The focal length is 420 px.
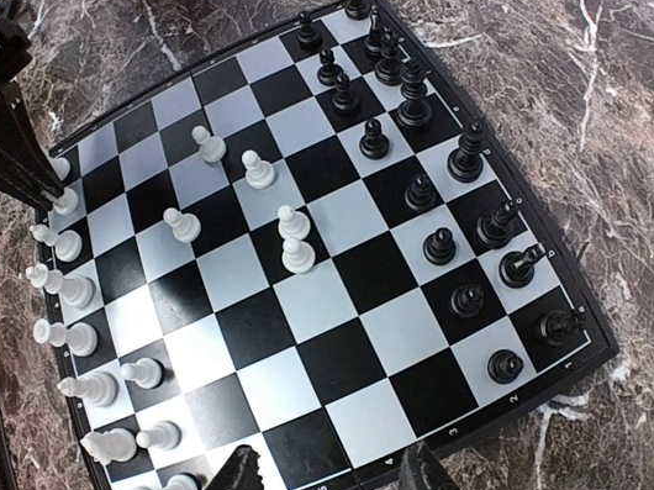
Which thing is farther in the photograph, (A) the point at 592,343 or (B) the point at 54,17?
(B) the point at 54,17

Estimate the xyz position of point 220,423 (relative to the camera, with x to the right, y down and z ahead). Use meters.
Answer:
(-0.052, 0.086, 0.188)

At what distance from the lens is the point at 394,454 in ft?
0.57

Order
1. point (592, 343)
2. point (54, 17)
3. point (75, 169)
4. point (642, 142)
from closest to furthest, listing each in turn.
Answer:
point (592, 343), point (642, 142), point (75, 169), point (54, 17)

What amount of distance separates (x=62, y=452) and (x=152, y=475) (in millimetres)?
82

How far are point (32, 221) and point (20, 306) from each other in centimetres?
6.5

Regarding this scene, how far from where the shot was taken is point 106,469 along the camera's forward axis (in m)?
0.19

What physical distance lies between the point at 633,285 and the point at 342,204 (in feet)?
0.56

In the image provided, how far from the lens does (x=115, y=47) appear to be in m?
0.31

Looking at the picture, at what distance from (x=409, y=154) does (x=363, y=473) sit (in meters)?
0.16

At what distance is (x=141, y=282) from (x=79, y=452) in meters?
0.12

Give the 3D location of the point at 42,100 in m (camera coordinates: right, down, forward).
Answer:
(-0.259, -0.132, 0.311)

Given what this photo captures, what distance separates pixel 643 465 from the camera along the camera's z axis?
0.529ft

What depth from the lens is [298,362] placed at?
0.631ft

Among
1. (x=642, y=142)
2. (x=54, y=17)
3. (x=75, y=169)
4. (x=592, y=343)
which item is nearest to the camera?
(x=592, y=343)

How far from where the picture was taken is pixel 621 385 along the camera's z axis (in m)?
0.18

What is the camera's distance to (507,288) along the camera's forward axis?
188mm

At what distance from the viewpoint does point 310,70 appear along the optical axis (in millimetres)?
246

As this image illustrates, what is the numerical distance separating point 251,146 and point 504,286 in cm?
15.5

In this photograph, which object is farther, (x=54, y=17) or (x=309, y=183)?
(x=54, y=17)

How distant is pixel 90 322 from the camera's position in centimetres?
21.4

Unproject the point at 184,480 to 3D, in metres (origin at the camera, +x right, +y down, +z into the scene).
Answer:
(-0.069, 0.114, 0.176)

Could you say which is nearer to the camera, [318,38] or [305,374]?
[305,374]
